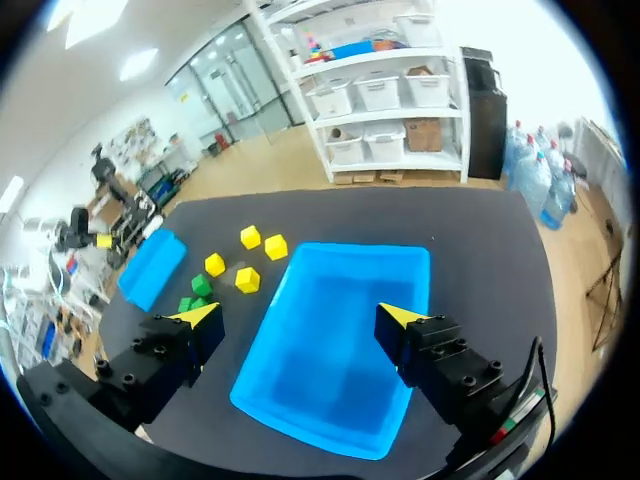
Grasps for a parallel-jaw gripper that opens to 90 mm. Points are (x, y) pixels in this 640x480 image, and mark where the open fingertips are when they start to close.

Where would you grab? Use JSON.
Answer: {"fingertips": [[239, 297], [261, 269]]}

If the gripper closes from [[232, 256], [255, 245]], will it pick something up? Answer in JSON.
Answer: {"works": false, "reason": "slips"}

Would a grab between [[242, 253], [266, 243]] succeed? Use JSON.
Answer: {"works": false, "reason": "misses"}

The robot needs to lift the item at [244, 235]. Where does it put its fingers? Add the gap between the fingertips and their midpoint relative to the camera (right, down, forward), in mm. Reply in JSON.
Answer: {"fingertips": [[242, 245], [265, 234]], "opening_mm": 57, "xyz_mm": [-115, 13, 439]}

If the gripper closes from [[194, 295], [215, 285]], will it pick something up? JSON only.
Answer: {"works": true}

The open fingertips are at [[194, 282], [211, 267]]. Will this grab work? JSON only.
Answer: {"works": false, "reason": "misses"}

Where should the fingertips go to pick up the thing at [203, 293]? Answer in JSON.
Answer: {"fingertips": [[192, 291], [218, 279]]}

